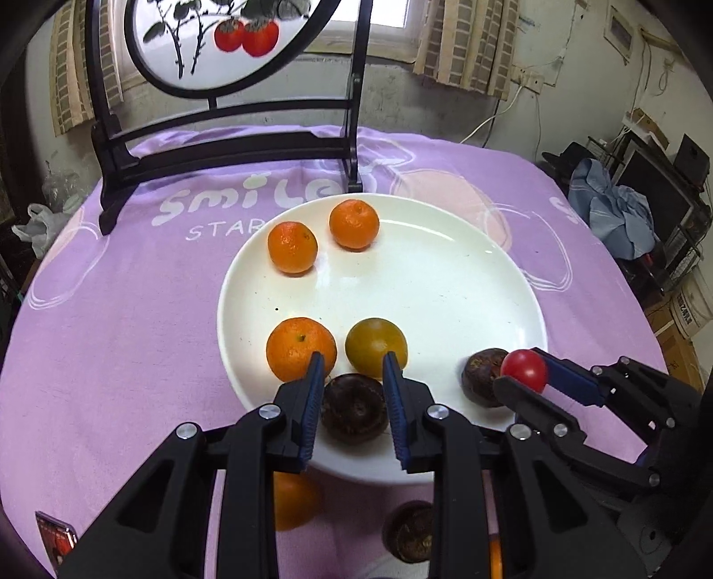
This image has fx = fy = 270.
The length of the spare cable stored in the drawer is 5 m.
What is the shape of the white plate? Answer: Round
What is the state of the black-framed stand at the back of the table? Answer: The black-framed stand is upright.
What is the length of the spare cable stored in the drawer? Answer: The spare cable stored in the drawer is 5 m long.
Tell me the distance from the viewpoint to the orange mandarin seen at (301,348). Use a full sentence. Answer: Seen from the camera, the orange mandarin seen at (301,348) lies at a depth of 15 centimetres.
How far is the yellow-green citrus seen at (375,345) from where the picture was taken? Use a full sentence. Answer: The yellow-green citrus seen at (375,345) appears at a camera distance of 16 centimetres.
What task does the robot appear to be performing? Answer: The robot appears to be picking up and sorting small round items on and around a plate.
